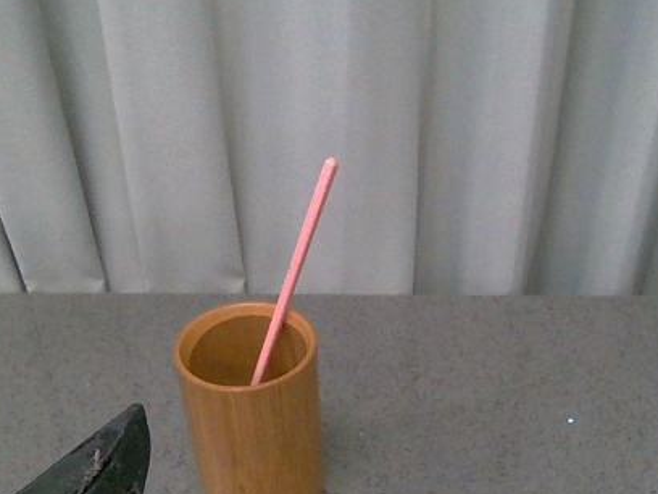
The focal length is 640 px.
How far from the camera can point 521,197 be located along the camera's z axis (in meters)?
0.595

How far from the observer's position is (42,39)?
54.8 centimetres

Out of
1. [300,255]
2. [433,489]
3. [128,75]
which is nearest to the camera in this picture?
[300,255]

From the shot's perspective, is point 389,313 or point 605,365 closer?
point 605,365

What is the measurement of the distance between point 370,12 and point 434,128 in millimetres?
133

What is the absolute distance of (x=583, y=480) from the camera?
431 millimetres

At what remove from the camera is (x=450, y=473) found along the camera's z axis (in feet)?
1.443

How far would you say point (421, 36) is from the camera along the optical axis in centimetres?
54.7

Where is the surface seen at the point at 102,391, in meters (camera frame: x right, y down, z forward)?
(-0.185, 0.118, 0.524)

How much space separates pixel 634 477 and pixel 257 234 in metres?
0.394

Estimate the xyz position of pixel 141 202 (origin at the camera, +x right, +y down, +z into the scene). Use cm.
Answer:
(-17.2, -4.0, 59.6)

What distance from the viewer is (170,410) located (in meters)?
0.503

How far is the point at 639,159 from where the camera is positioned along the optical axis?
23.03 inches

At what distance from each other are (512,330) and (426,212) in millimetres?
143

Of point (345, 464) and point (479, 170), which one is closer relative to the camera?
point (345, 464)

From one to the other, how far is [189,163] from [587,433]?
39.8 centimetres

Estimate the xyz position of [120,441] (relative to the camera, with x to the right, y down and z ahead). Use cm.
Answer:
(-2.9, 2.7, 8.8)

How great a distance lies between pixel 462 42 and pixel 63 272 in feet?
1.440

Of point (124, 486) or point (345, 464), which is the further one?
point (345, 464)

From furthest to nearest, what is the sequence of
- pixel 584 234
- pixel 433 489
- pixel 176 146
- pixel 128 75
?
pixel 584 234, pixel 176 146, pixel 128 75, pixel 433 489

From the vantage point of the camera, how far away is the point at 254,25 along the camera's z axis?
549 millimetres

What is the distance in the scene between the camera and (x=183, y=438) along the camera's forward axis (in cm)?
47.6

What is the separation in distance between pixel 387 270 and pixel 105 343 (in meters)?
0.273
